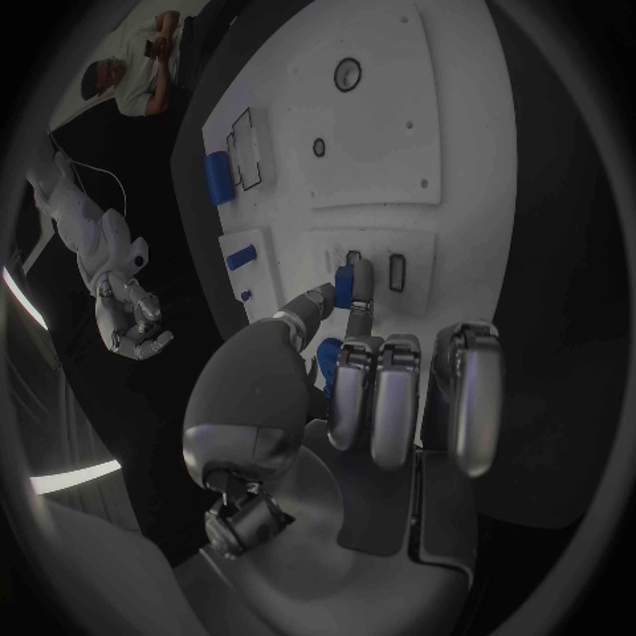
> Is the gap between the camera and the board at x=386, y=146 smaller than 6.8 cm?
no
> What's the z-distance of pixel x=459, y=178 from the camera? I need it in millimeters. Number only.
78
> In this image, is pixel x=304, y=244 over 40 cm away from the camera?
no
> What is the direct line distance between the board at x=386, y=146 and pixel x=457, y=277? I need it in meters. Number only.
0.086
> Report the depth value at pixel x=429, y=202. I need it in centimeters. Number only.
9.1
